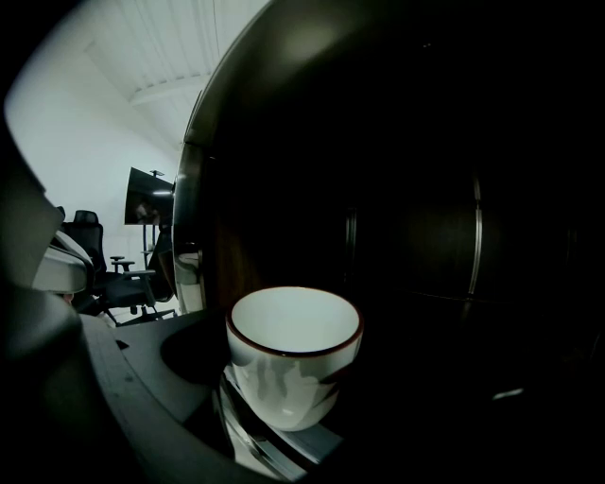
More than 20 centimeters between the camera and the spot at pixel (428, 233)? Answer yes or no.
yes
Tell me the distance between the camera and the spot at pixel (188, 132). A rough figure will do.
9 centimeters
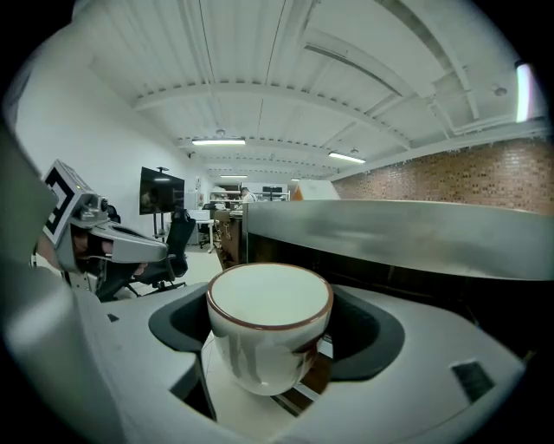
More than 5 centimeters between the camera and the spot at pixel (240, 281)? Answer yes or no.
yes
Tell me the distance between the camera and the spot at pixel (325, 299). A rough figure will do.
8 centimeters
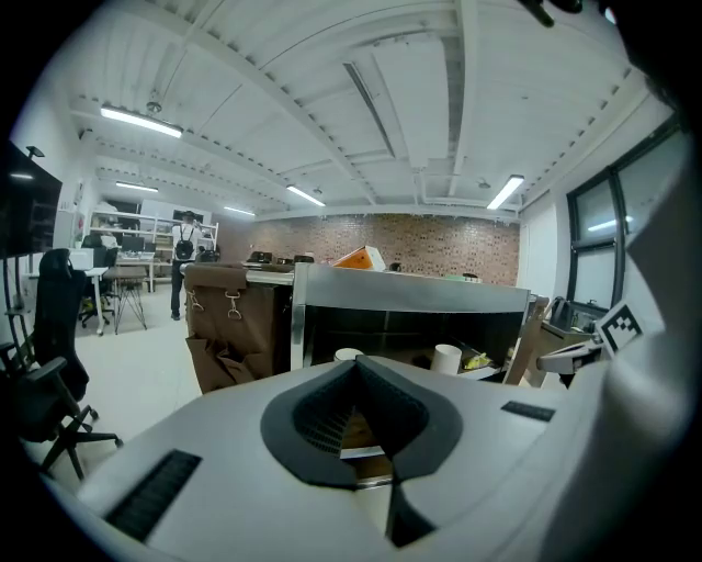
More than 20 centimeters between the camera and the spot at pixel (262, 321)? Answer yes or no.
yes
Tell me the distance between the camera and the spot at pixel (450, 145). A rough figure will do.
168 centimeters
